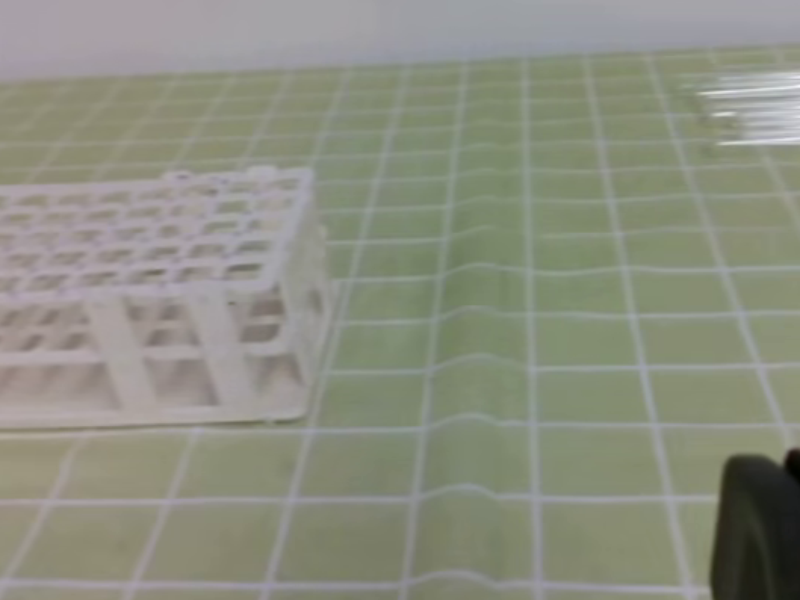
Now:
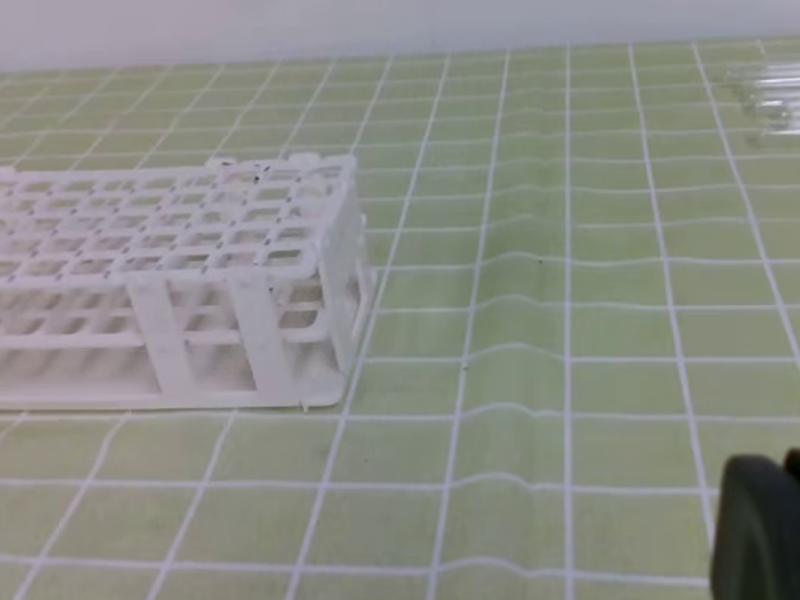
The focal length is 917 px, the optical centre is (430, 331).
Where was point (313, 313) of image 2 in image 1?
[275, 327]
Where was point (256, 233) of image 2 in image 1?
[214, 247]
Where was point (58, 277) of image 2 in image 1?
[12, 293]
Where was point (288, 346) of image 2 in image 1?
[250, 360]
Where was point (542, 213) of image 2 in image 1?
[503, 224]
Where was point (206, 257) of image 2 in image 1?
[164, 272]
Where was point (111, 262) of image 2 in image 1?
[66, 277]
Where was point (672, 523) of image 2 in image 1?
[639, 531]
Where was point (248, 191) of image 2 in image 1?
[206, 204]
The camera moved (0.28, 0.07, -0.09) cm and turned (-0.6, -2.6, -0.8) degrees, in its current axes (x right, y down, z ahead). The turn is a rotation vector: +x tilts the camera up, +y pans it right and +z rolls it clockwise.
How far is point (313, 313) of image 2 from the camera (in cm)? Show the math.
Same point in image 1: (275, 327)
Lens distortion: small
Corrected for the turn = (275, 327) rotated by (0.6, 2.6, 0.8) degrees = (318, 316)
Parallax in x = 318 - 313 = 5 px, too small to triangulate
Depth ~ 37.6 cm
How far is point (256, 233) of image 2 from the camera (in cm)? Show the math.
Same point in image 1: (214, 247)
Lens distortion: small
Corrected for the turn = (214, 247) rotated by (0.6, 2.6, 0.8) degrees = (259, 235)
Parallax in x = 259 - 256 = 3 px, too small to triangulate
Depth ~ 37.8 cm
